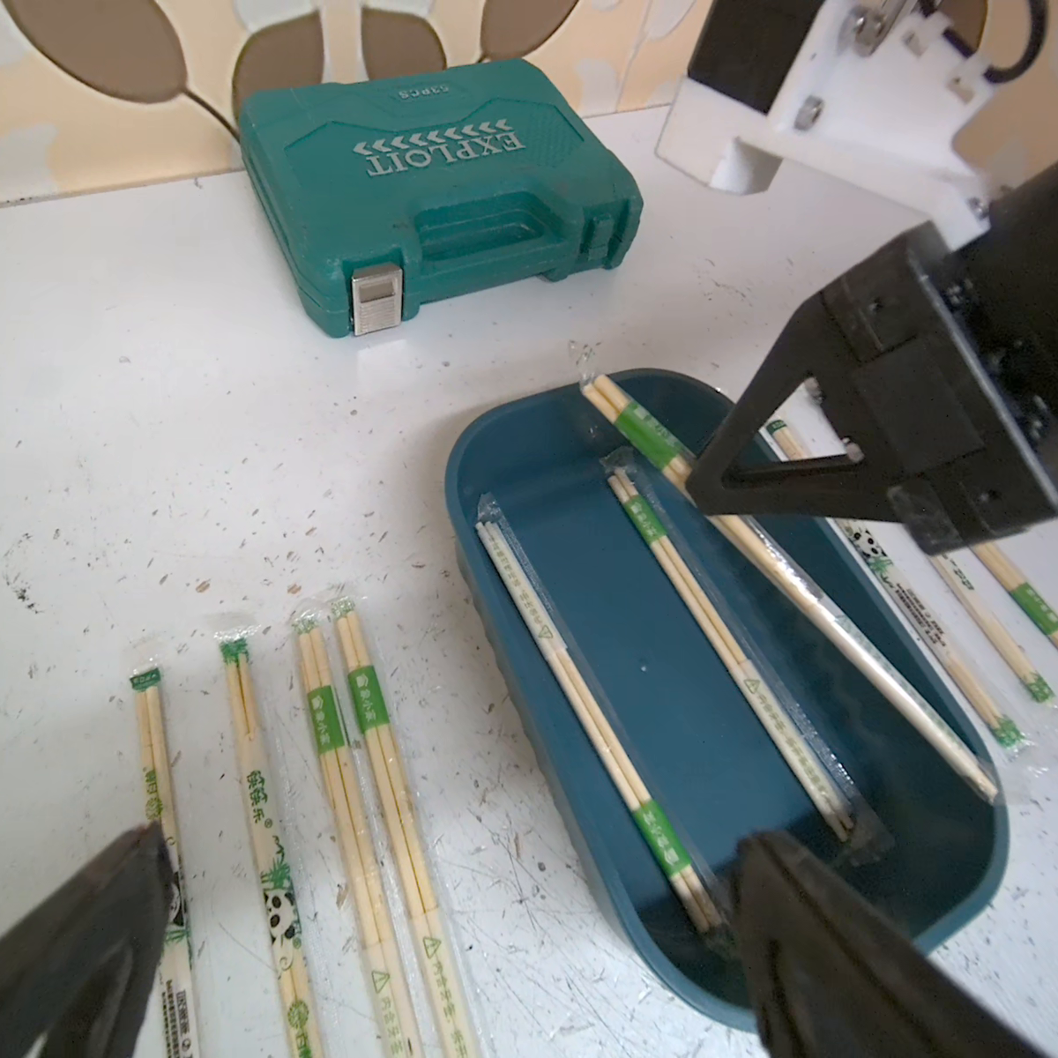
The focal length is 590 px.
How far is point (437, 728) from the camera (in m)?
0.276
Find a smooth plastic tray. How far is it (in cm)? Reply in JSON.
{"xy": [525, 453], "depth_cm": 31.5}
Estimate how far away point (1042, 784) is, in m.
0.290
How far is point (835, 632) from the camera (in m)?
0.235
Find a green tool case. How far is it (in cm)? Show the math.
Position in the image: (436, 185)
Endpoints: (271, 223), (595, 137)
Size in pixels = √((595 - 271)² + (223 - 137)²) = 335 px
Physical size ≈ 23.8 cm
Distance from the camera = focal length × physical size / size in pixels = 590 × 23.8 / 335 = 41.9 cm
